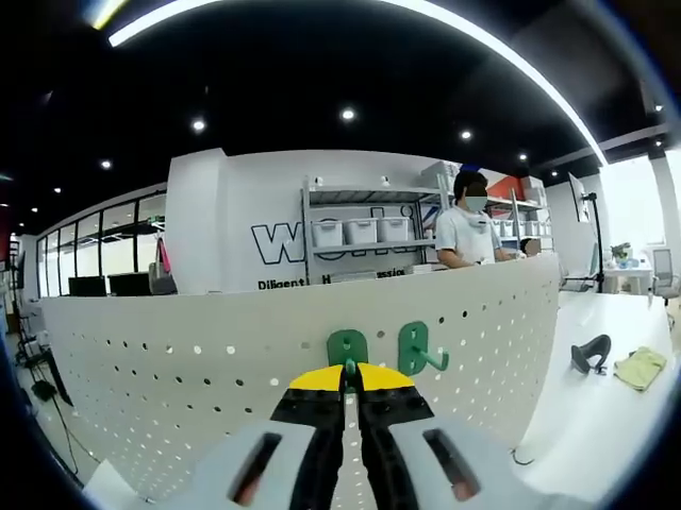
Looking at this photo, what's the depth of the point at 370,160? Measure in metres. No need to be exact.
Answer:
2.8m
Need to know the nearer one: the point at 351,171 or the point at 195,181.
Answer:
The point at 195,181
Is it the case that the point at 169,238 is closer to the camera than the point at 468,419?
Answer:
No
